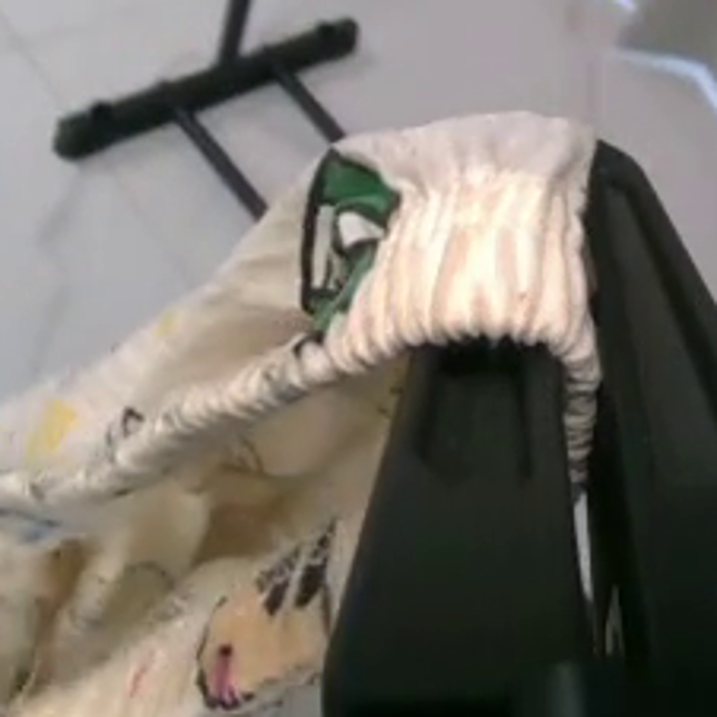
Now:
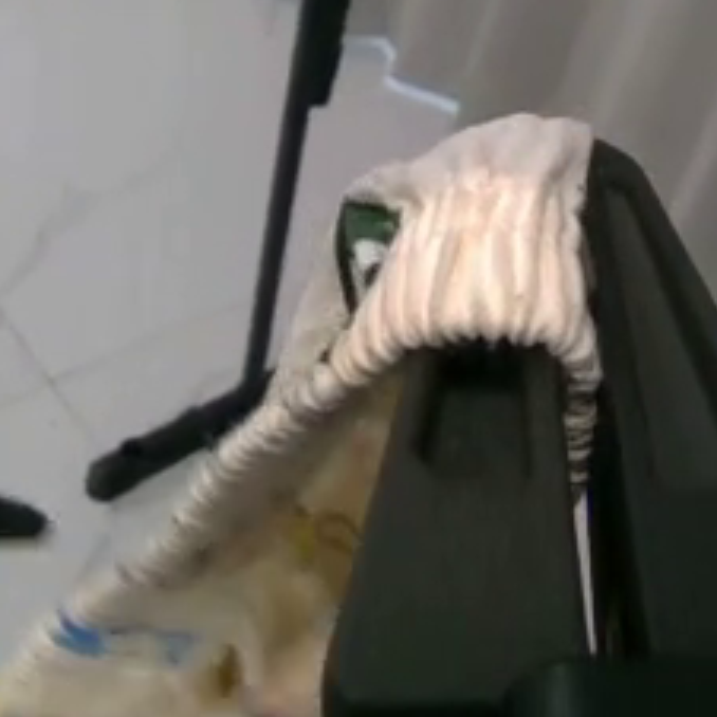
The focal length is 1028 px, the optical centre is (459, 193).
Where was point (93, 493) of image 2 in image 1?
[61, 151]
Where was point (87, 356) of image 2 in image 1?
[56, 23]
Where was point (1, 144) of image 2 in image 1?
out of view
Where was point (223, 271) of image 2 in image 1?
out of view
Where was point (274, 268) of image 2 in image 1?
out of view
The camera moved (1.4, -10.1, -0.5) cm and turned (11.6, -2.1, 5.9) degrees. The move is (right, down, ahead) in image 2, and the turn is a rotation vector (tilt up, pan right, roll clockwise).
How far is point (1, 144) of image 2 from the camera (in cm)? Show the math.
Match in image 1: out of view, so can't triangulate
Depth ≈ 143.6 cm
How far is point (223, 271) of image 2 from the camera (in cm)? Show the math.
Match in image 1: out of view, so can't triangulate
Depth ≈ 136.5 cm
